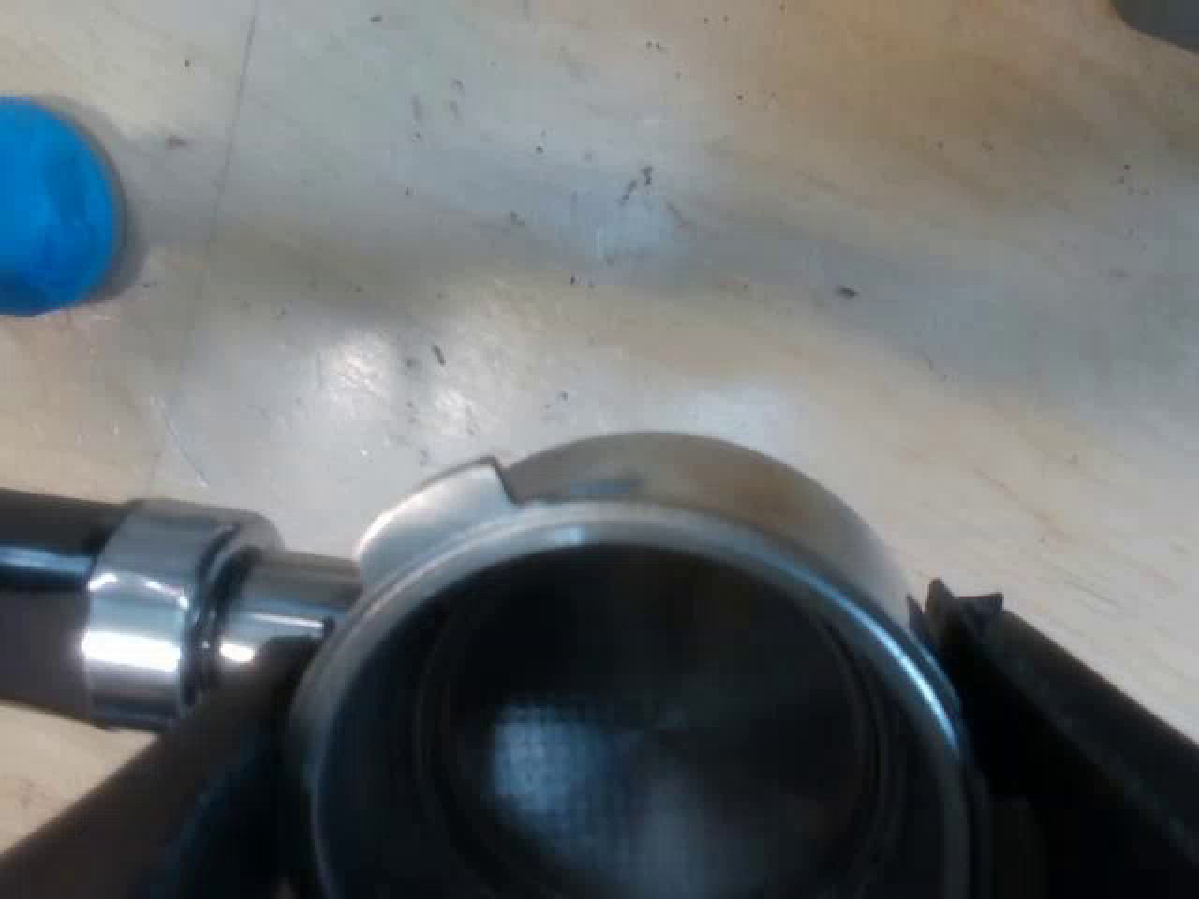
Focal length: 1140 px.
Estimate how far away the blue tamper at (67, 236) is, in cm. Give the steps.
Actual size ≈ 4.5 cm
Opposite edges: (67, 115), (67, 308)
Apparent size = 308 − 115 = 193 px
Distance = focal length × actual size / apparent size = 1140 × 4.5 / 193 = 26.6 cm
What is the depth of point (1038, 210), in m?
0.25
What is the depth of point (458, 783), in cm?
12.5
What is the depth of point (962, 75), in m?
0.24
